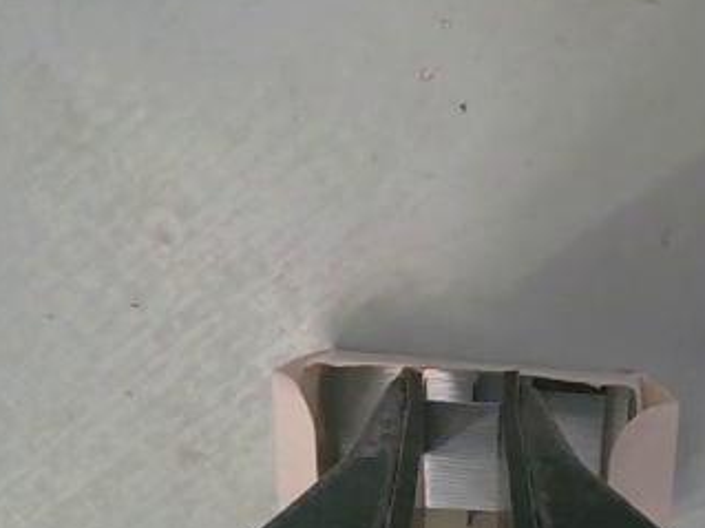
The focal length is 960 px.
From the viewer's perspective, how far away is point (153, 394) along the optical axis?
0.597 feet

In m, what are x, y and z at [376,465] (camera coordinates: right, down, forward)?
(0.003, 0.022, 0.105)

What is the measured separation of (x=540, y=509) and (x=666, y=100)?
7.7 cm

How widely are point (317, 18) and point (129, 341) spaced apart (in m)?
0.068

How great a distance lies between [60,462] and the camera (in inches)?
7.54

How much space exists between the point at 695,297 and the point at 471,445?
4.4cm

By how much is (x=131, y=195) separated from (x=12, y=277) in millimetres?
30

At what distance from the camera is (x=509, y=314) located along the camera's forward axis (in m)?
0.157

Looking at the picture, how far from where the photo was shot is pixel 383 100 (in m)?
0.156

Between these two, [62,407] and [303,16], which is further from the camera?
[62,407]

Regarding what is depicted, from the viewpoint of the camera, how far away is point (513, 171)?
0.152 metres

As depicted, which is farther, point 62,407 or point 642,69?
point 62,407

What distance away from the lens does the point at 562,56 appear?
0.146m

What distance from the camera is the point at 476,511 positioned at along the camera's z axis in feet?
0.524

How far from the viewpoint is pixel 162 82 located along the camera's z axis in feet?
0.550

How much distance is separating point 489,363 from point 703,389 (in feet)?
0.117

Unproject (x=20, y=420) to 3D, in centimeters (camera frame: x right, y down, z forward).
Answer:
(-6.3, 3.0, 19.2)

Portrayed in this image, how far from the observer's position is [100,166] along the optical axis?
0.574 feet

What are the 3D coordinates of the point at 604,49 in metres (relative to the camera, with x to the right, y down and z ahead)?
(0.039, -0.033, 0.144)

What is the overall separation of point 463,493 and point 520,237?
44 mm
